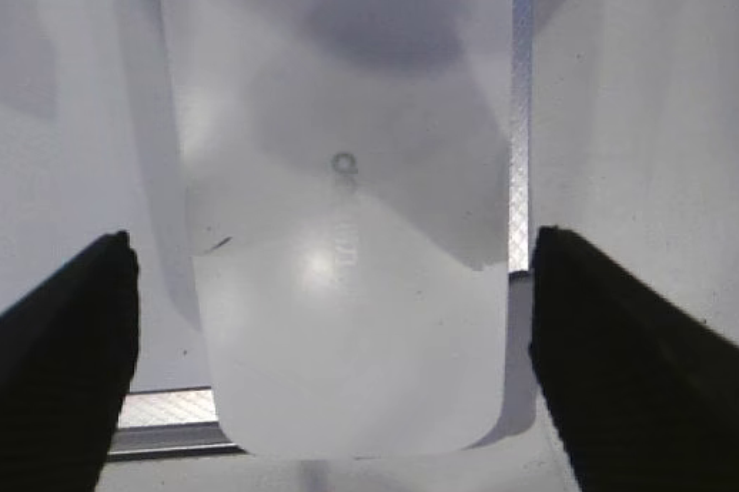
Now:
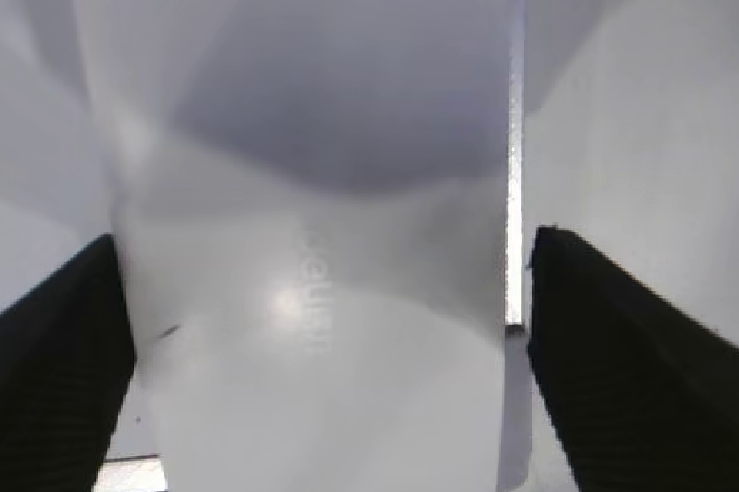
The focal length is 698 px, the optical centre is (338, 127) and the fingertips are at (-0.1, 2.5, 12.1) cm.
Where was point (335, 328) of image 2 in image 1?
[362, 256]
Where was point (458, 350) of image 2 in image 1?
[467, 294]
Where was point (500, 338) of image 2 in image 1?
[504, 283]
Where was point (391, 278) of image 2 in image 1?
[410, 211]
